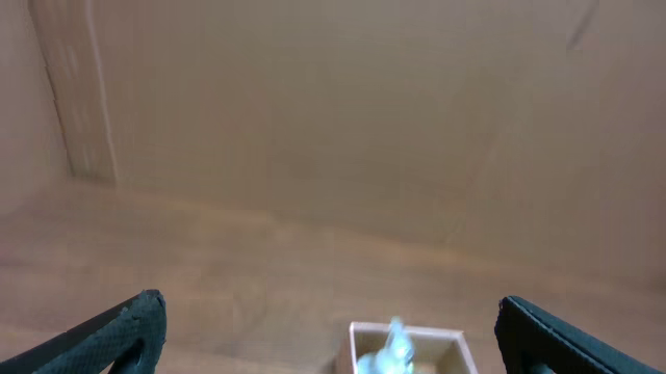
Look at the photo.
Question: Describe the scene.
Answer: A plain brownish surface meets a tan upright panel behind it, and both look slightly blurry. Near the bottom edge is a partly visible open container with a white rim and something shiny, pale blue and white in it. Dark gripper fingers reach in from the two lower corners.

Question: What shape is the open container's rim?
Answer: The visible part of its rim looks rectangular.

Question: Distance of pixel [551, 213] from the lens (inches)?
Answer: 32.4 in

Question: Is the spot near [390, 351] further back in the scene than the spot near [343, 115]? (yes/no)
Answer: no

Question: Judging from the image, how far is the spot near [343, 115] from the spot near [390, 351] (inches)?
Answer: 17.5 in

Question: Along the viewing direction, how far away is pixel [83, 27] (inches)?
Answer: 23.8 in

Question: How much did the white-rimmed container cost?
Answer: The photo doesn't show a price, so I can't tell what it cost.

